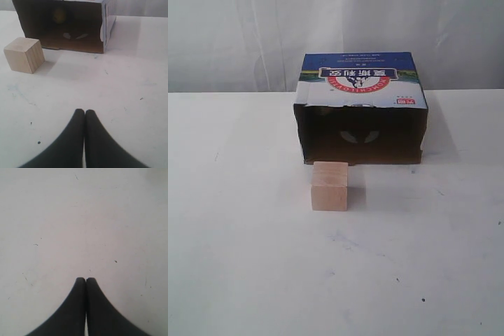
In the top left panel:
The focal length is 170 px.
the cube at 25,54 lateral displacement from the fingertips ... 0.126 m left
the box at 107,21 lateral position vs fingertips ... 0.064 m right
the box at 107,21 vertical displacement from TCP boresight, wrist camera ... 0.049 m up
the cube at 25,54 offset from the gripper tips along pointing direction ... 0.273 m
